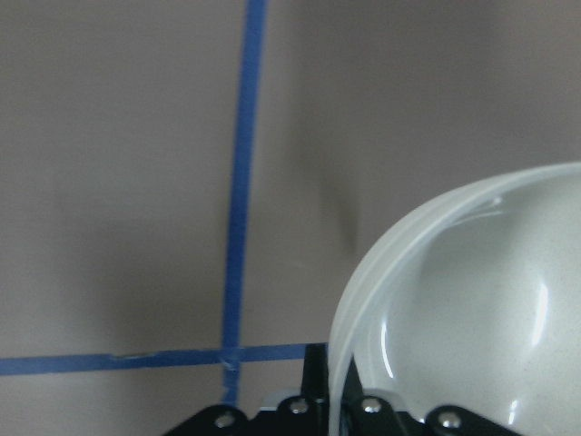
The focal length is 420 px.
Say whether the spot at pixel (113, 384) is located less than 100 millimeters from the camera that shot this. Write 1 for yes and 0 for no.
0
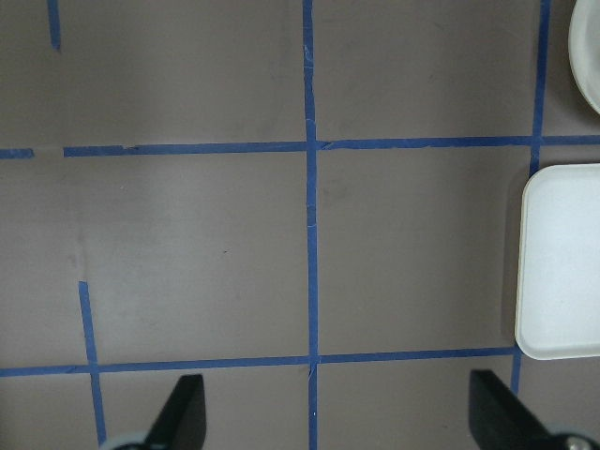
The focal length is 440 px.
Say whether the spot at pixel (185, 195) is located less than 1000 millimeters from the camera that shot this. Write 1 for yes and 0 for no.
1
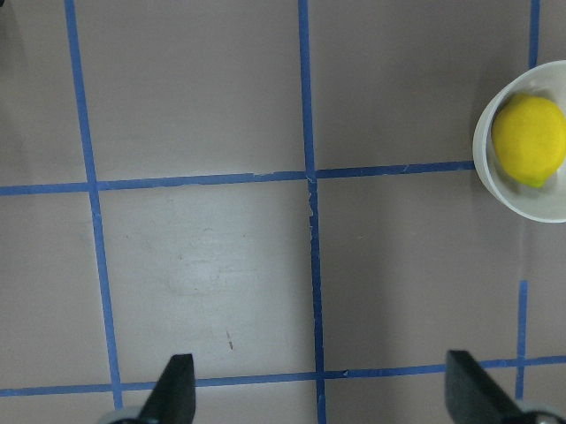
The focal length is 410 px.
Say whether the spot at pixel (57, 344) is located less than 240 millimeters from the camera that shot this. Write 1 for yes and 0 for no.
0
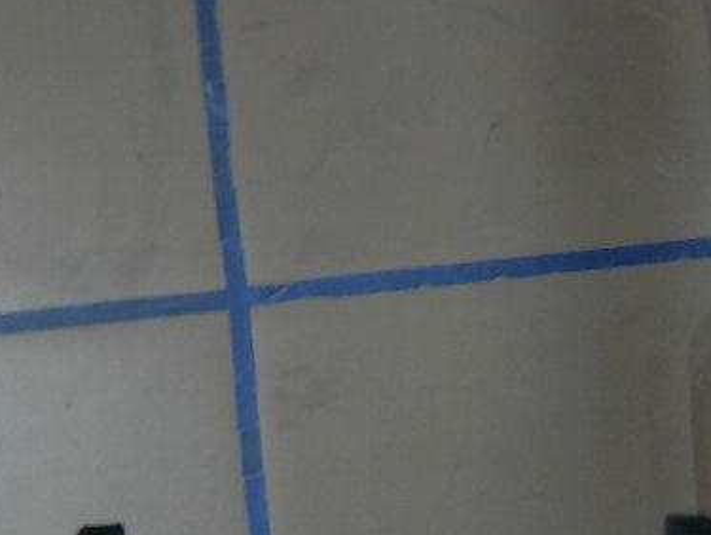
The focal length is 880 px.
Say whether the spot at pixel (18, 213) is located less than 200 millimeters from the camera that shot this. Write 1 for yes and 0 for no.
0
